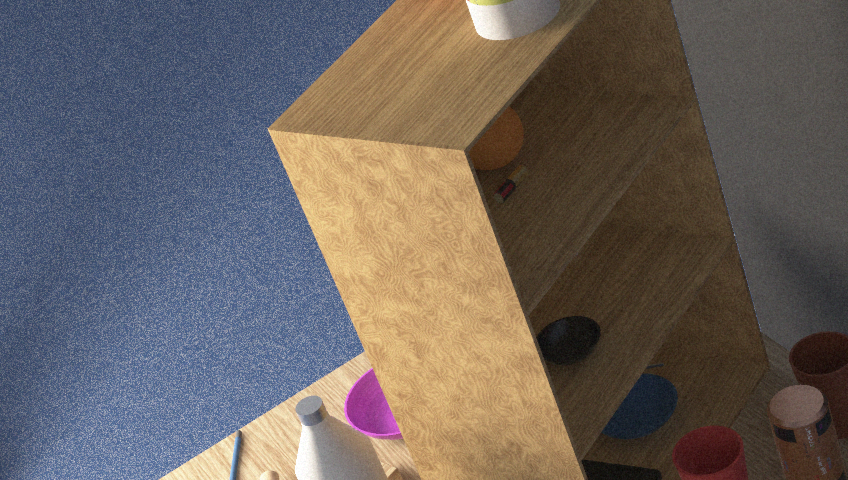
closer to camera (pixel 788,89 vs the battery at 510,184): The battery at 510,184
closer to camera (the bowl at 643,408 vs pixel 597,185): Pixel 597,185
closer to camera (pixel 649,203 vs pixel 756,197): Pixel 649,203
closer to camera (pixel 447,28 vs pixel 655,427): Pixel 447,28
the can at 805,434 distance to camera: 1.89 meters
